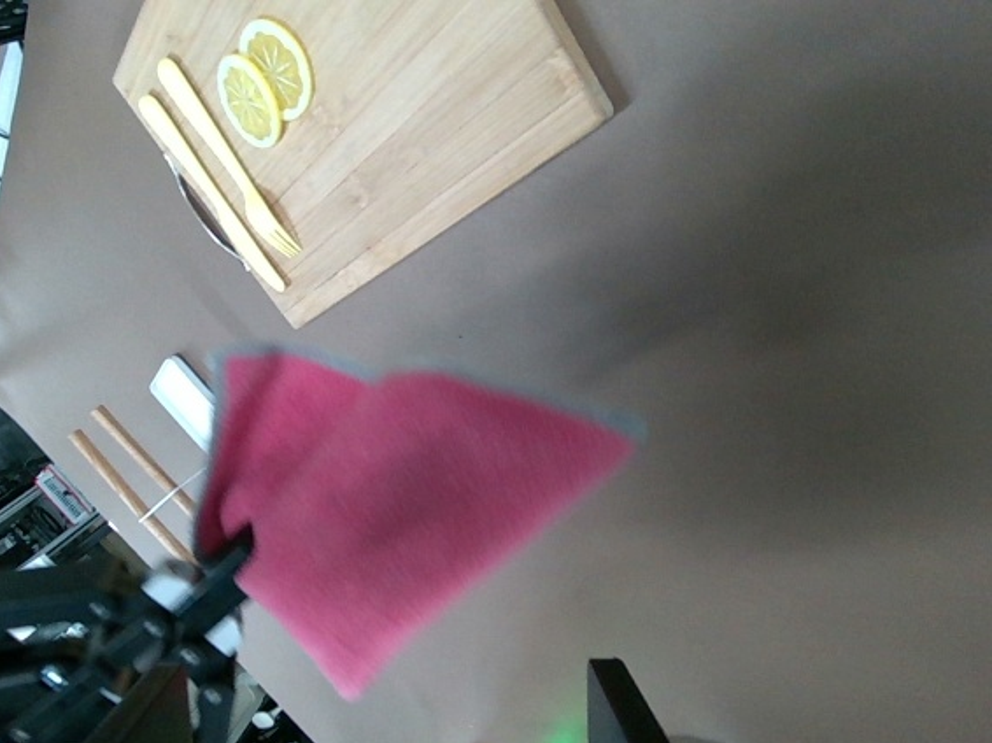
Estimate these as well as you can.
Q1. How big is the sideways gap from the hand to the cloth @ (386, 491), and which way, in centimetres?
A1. Left by 0.8 centimeters

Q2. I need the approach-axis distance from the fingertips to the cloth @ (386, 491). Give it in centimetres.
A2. 11.4 centimeters

